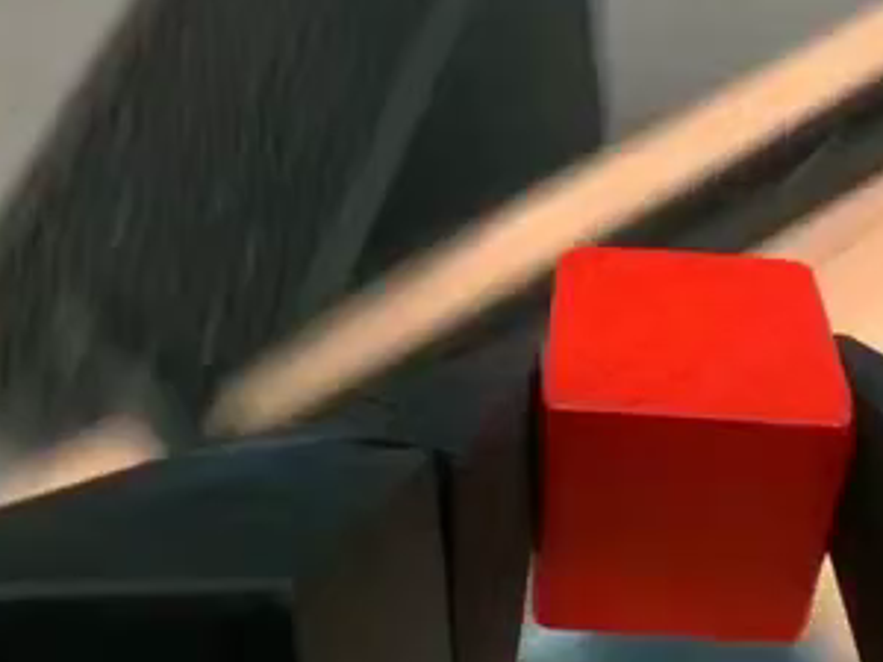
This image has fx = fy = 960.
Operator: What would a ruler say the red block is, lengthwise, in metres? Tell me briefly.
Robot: I'd say 0.040 metres.
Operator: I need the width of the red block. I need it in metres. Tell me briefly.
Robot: Best guess: 0.028 metres.
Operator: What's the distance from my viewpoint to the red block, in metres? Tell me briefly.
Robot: Estimated at 0.091 metres.
